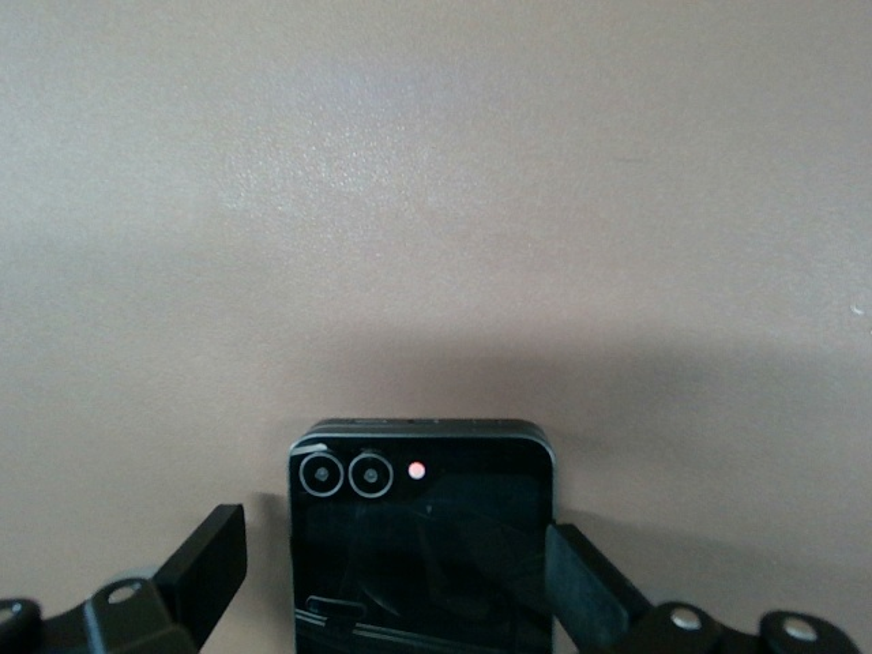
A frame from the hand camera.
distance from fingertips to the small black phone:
2.8 cm
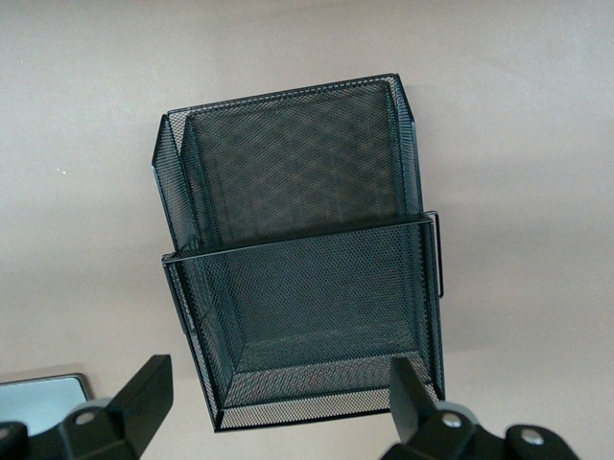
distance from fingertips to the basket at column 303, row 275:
33.1 cm
